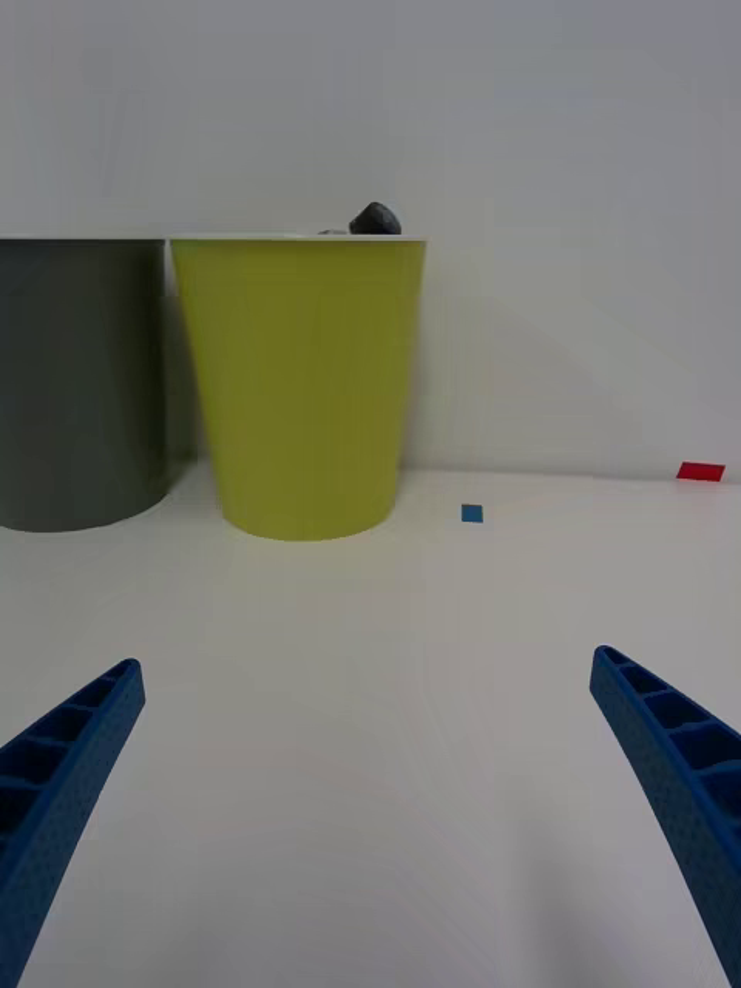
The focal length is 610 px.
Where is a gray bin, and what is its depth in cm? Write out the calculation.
Location: (81, 348)
Edge pixels: (83, 241), (83, 527)
Apparent size = 527 - 241 = 286 px
True size ≈ 22.7 cm
Depth = focal length · true size / apparent size = 610 · 22.7 / 286 = 48.4 cm
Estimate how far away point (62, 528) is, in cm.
50.4
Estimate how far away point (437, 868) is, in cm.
24.1
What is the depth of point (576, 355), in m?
0.593
